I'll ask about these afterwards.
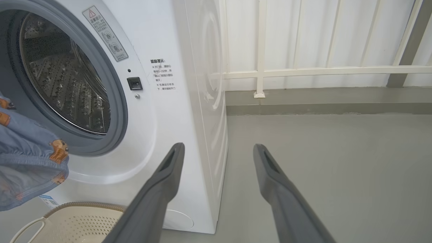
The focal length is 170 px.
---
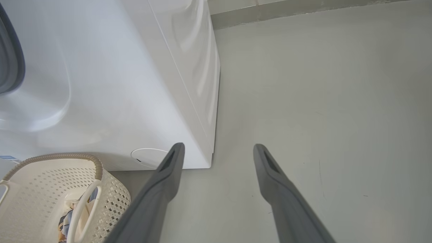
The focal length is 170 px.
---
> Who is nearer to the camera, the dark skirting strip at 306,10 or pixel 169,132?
pixel 169,132
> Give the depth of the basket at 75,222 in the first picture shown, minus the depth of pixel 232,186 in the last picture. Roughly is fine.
11 cm
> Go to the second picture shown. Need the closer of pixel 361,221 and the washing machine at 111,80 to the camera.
the washing machine at 111,80
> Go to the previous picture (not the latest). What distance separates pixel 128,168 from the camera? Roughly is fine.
approx. 39 cm
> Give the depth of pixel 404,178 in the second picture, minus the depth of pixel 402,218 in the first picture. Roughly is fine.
-15 cm
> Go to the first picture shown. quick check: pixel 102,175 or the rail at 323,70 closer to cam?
pixel 102,175
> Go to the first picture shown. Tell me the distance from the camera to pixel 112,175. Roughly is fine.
approx. 42 cm
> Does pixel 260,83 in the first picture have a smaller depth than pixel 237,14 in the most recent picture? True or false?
false
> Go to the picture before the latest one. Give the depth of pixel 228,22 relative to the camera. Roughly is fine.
approx. 90 cm
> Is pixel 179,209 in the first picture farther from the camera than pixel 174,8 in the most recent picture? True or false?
true
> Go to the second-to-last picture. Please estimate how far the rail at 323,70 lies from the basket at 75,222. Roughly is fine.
approx. 126 cm
